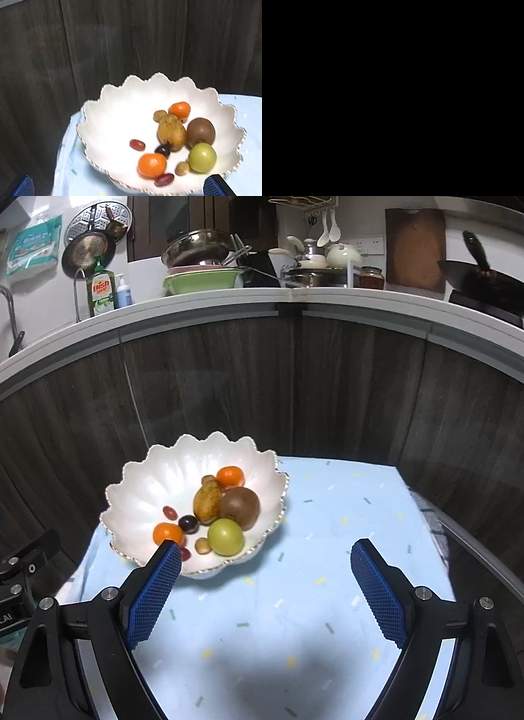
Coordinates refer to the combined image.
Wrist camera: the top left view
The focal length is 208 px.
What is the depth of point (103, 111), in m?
0.398
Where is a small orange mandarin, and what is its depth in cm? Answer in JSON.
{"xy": [152, 165], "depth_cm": 30.0}
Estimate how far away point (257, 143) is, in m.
0.361
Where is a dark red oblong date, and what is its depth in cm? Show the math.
Location: (163, 179)
Endpoints: (155, 185), (174, 175)
Span in the image = sqrt((174 - 155)^2 + (185 - 175)^2) = 21 px
Physical span: about 3.3 cm
Depth = focal length * physical span / span in the image = 208 * 3.3 / 21 = 32.7 cm
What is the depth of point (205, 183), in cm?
10.7
